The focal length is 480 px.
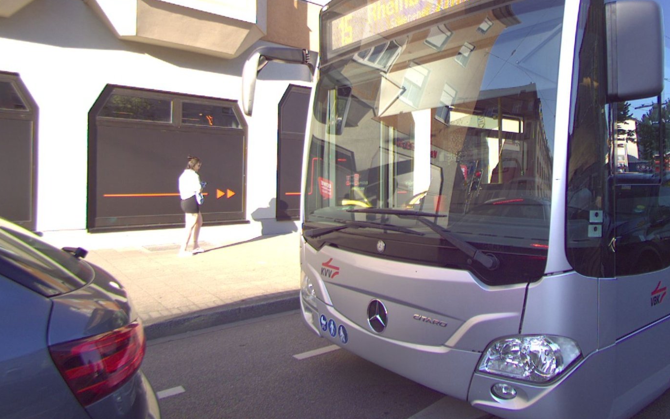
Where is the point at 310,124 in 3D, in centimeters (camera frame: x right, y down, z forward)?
(-19, -67, 392)

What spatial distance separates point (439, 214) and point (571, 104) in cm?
104

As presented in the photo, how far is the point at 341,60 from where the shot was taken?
378 cm

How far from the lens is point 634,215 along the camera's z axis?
3063mm

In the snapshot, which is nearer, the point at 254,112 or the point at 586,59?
the point at 586,59

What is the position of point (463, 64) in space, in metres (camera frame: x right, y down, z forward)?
(0.80, -0.87, 2.91)

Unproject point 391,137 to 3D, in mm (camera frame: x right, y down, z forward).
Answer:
(564, -688, 4747)

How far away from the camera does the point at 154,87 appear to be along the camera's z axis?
29.3ft

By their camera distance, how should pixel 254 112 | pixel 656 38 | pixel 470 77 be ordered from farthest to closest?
1. pixel 254 112
2. pixel 470 77
3. pixel 656 38

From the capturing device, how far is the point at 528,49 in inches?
98.0

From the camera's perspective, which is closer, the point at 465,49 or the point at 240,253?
the point at 465,49

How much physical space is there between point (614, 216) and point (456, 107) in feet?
4.41

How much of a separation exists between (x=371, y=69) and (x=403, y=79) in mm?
408

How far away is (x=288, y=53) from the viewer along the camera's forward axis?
3.96m

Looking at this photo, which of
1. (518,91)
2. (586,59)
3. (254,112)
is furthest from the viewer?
(254,112)

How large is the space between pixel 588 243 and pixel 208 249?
20.0 ft

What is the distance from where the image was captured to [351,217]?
3407 millimetres

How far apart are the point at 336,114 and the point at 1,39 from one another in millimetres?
6308

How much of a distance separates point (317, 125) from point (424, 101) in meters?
1.08

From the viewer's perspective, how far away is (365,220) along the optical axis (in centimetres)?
324

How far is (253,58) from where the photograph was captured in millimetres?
3804

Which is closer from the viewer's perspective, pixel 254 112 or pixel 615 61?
pixel 615 61

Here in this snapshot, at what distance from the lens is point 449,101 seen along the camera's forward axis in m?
2.95
